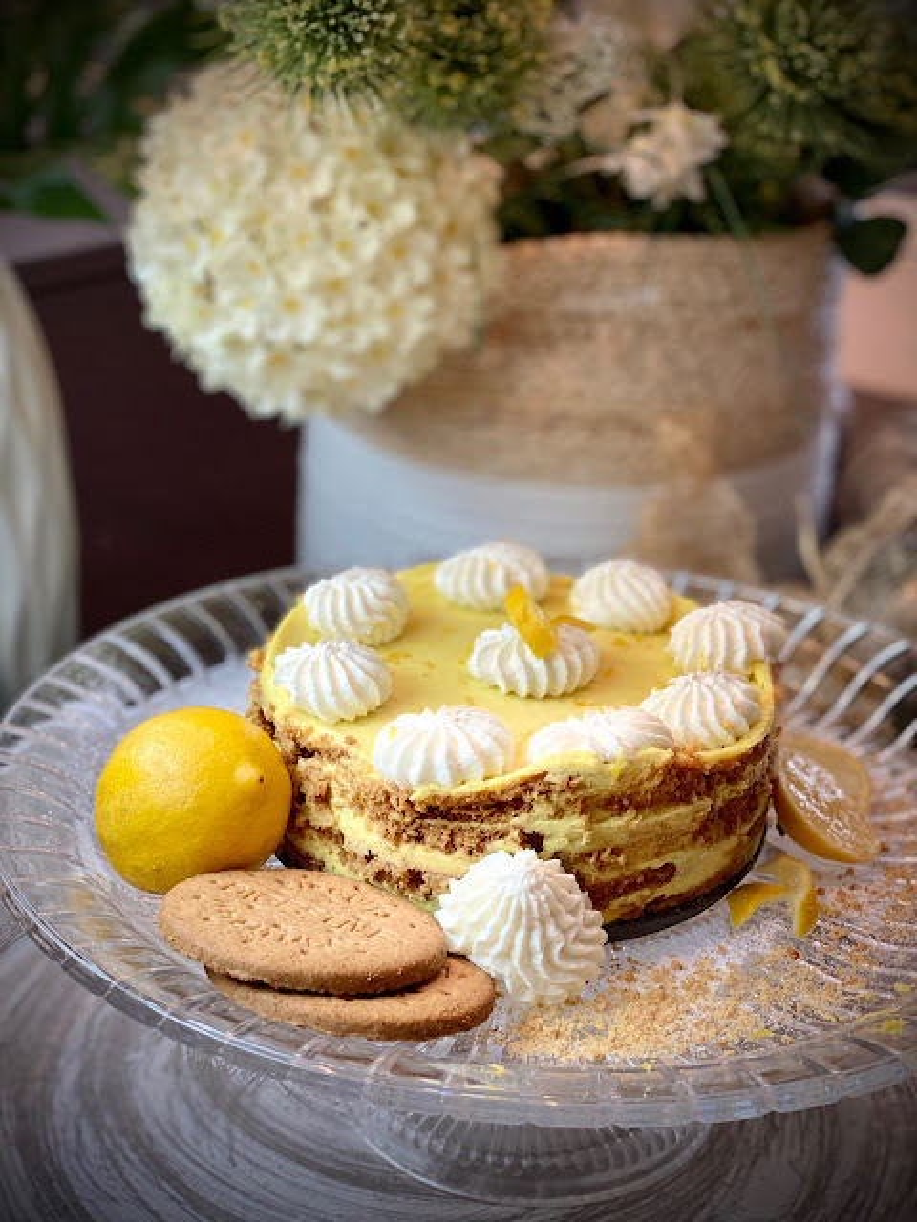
Measure longest side of the layered lemon cake. Measure in centimetres.
I'd guess 14.2 centimeters.
10 centimeters wide hole, the whipped cream rosette at column 524, row 927 pass or not
Write 1 for yes and 0 for no.
1
How wide does the hand have to open to take the whole lemon (centimetres)?
Roughly 5.2 centimeters.
